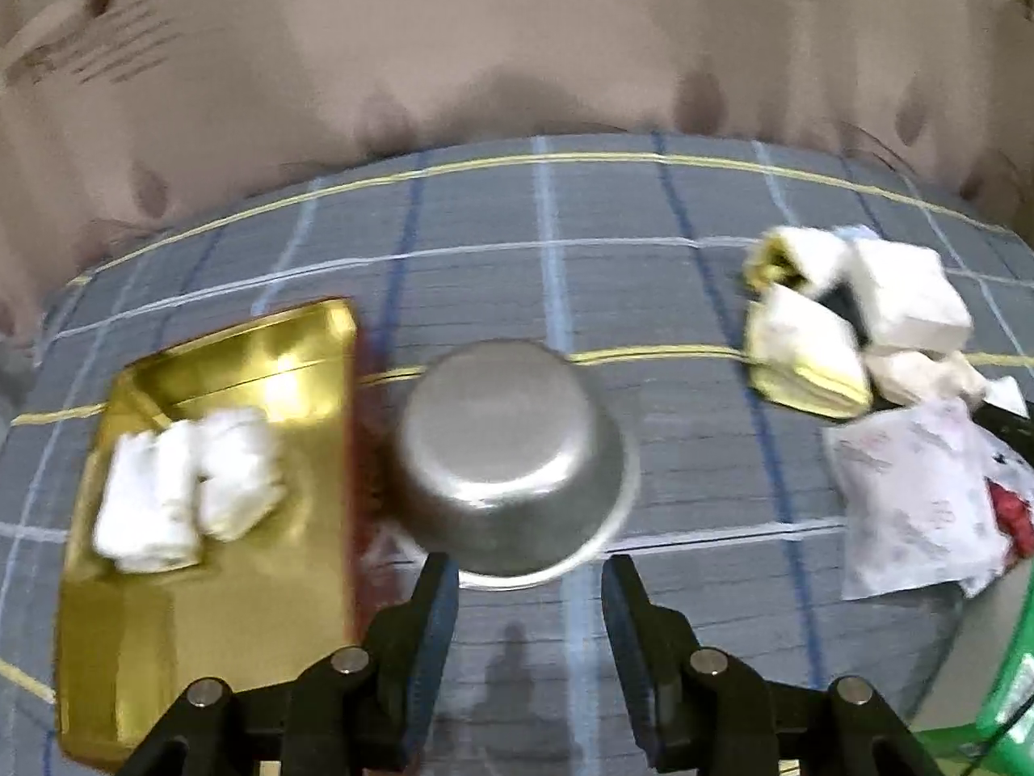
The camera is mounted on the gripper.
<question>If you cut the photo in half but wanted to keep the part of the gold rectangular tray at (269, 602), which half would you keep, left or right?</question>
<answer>Left.</answer>
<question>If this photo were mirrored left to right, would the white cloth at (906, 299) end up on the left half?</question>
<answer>Yes.</answer>
